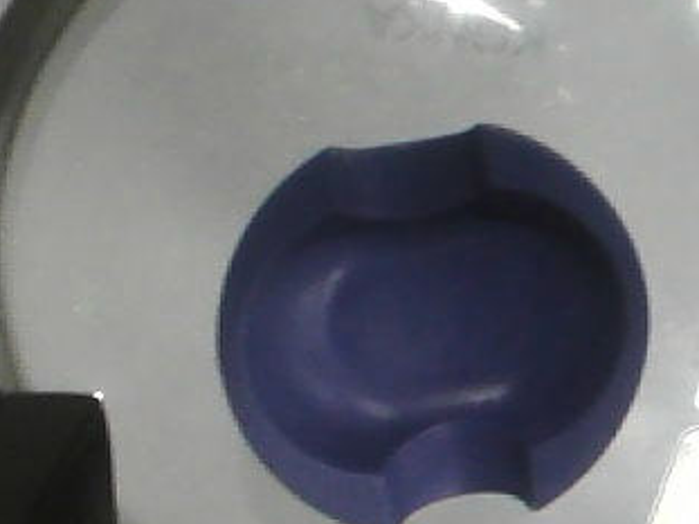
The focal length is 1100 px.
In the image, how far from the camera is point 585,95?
20.7cm

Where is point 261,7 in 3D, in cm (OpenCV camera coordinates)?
(-1.6, -4.7, 20.8)

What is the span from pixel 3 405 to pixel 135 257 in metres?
0.112

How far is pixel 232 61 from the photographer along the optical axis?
0.210 m

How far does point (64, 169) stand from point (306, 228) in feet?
0.248

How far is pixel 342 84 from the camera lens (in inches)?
8.25

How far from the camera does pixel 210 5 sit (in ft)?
0.684

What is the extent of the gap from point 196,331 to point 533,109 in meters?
0.078

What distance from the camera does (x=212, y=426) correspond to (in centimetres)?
22.1

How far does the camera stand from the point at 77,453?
0.100 metres

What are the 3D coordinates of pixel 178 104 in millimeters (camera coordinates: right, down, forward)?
(-32, -30, 212)

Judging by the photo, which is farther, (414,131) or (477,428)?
(414,131)

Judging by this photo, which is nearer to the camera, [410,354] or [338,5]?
[410,354]

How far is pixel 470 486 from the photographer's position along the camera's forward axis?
16.2 cm

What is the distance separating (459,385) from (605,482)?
0.236ft

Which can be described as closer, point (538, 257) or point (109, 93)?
point (538, 257)

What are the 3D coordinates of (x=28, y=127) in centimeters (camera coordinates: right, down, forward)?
(-5.9, -2.5, 21.4)

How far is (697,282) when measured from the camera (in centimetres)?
21.2

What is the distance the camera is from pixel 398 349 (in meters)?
0.162

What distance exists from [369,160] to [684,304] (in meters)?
0.089

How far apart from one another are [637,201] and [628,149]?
0.010 meters
